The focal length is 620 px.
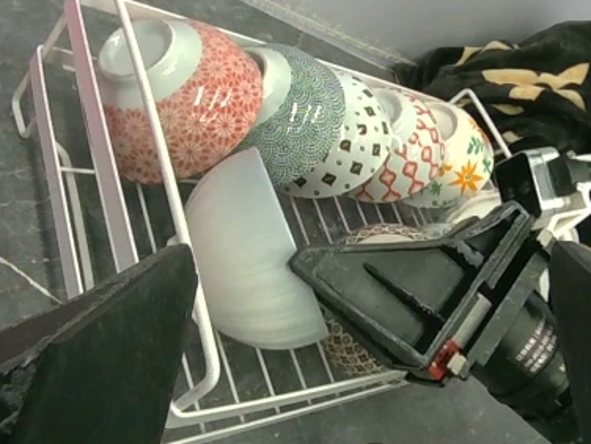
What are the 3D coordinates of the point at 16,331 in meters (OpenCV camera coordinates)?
(-0.043, 0.017, 0.102)

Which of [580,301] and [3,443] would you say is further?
[580,301]

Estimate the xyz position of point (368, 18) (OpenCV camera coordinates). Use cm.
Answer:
(9.5, -26.5, 77.7)

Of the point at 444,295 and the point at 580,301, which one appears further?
the point at 444,295

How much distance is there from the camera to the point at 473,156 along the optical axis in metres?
0.563

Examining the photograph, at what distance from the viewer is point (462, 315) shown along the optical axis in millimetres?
295

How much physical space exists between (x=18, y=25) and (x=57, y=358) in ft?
1.478

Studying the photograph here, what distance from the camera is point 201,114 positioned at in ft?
1.179

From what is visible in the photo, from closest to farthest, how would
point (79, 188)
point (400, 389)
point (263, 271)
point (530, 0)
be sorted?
point (263, 271), point (79, 188), point (400, 389), point (530, 0)

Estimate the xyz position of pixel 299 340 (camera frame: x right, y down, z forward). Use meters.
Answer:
(0.003, 0.057, 0.304)

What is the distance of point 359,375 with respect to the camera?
1.509 ft

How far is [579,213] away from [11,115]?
0.368 metres

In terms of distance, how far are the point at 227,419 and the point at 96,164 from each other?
0.182 meters

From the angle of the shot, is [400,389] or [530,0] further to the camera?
[530,0]

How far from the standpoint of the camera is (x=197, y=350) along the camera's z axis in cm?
41.3

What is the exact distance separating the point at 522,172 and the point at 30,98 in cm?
33.6

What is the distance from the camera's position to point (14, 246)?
1.258 feet

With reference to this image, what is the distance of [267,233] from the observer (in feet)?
0.994

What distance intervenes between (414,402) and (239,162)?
29.8cm

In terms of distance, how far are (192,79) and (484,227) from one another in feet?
0.604

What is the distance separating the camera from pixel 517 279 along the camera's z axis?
0.298 meters

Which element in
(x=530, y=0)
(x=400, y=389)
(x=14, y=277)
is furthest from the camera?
(x=530, y=0)

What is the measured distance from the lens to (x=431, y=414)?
52.3 centimetres
